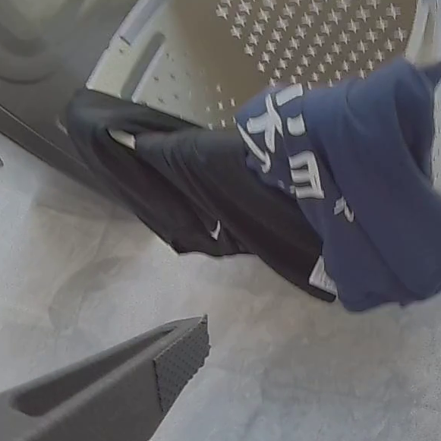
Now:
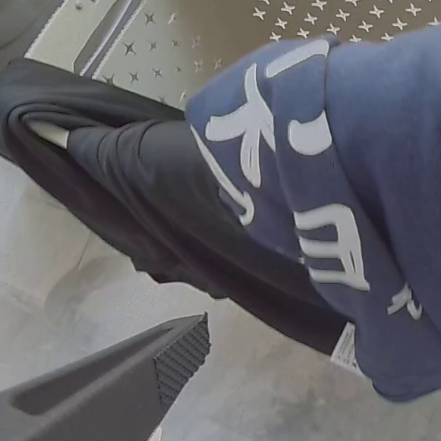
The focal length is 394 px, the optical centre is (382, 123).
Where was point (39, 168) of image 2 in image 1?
[115, 163]
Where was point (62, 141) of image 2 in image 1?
[130, 143]
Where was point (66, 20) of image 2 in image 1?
[113, 60]
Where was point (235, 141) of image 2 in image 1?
[262, 132]
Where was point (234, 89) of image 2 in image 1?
[261, 105]
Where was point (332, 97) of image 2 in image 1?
[304, 111]
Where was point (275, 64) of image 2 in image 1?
[281, 94]
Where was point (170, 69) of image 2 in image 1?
[184, 93]
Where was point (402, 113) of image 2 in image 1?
[330, 116]
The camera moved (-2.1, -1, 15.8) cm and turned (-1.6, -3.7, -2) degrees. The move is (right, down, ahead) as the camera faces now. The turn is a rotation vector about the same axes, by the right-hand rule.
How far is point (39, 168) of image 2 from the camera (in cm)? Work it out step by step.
Same point in image 1: (115, 163)
Lens distortion: too large to triangulate
Estimated depth ≈ 20.6 cm
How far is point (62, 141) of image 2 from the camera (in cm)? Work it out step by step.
Same point in image 1: (130, 143)
Lens distortion: too large to triangulate
Estimated depth ≈ 20.9 cm
